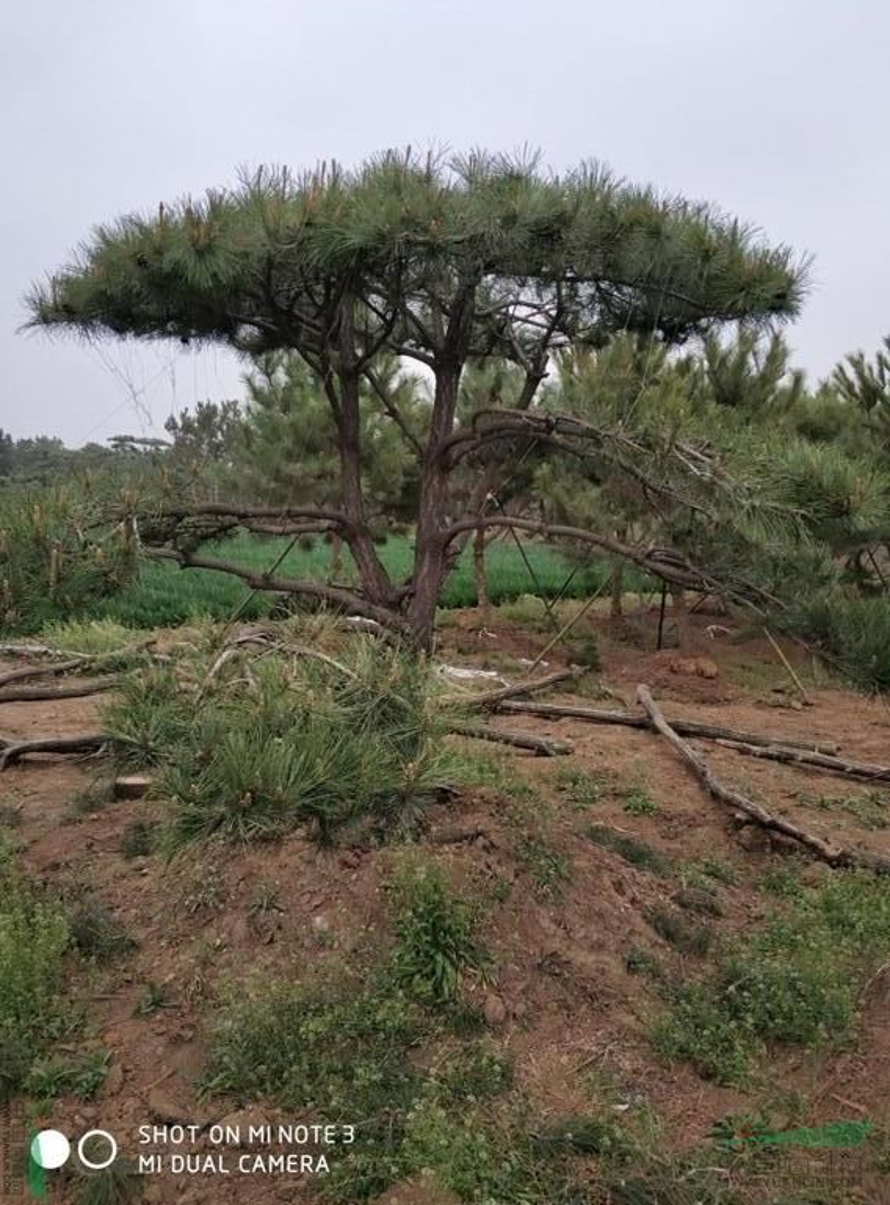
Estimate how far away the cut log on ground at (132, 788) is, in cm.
411.7
